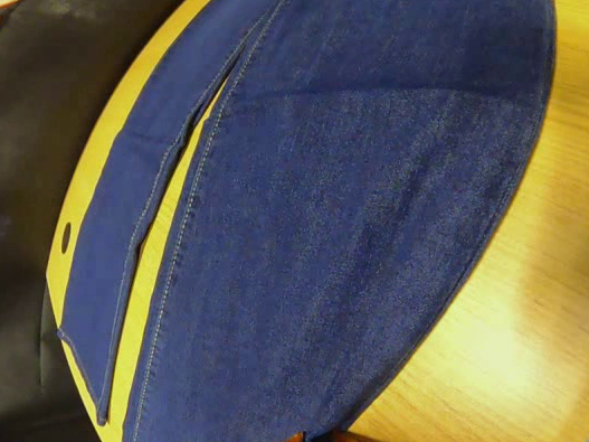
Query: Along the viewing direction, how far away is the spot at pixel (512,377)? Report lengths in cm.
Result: 8.8 cm.
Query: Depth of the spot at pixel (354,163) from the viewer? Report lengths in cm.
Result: 15.4 cm.
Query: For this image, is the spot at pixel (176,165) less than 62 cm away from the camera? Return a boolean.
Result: True
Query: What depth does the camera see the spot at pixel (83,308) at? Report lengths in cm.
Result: 38.1 cm.
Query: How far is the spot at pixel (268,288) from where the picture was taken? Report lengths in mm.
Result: 168 mm.
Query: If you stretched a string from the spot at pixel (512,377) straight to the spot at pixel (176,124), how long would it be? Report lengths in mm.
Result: 317 mm.
